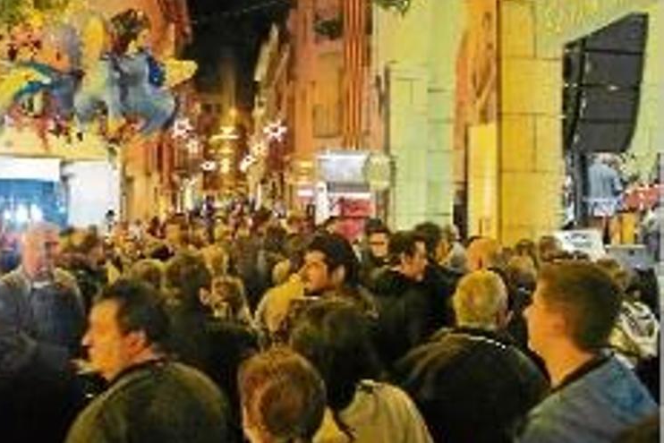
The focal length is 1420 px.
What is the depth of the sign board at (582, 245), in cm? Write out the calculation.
Opposite edges: (554, 236), (602, 233)
Physical size ≈ 28.6 cm
Size in the image = sqrt((602 - 554)^2 + (236 - 233)^2) = 48 px
Distance from the camera = focal length * physical size / size in the image = 1420 * 28.6 / 48 = 846.1 cm
